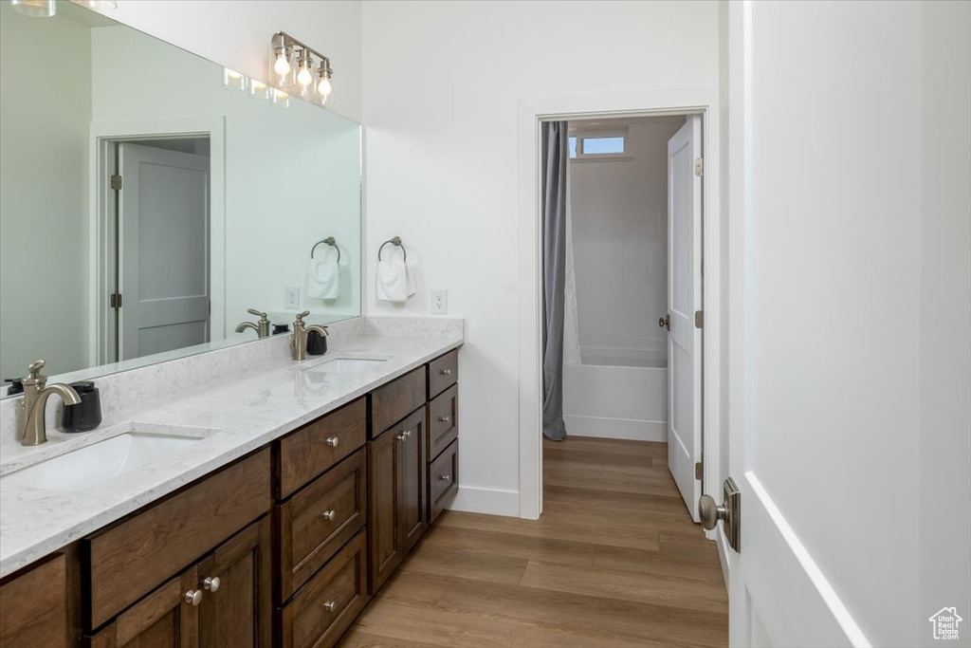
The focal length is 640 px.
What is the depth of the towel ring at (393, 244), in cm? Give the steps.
Opposite edges: (377, 253), (407, 253)
Physical size ≈ 14.9 cm
Size in pixels = 407 - 377 = 30 px
Distance from the camera = focal length * physical size / size in pixels = 640 * 14.9 / 30 = 317.9 cm
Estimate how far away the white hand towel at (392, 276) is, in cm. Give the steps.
Opposite edges: (396, 256), (395, 302)
Physical size ≈ 22.5 cm
Size in pixels = sqrt((396 - 395)^2 + (302 - 256)^2) = 46 px
Distance from the camera = focal length * physical size / size in pixels = 640 * 22.5 / 46 = 313.0 cm
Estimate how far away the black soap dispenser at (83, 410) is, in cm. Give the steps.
Opposite edges: (81, 380), (81, 432)
Physical size ≈ 12.3 cm
Size in pixels = 432 - 380 = 52 px
Distance from the camera = focal length * physical size / size in pixels = 640 * 12.3 / 52 = 151.4 cm
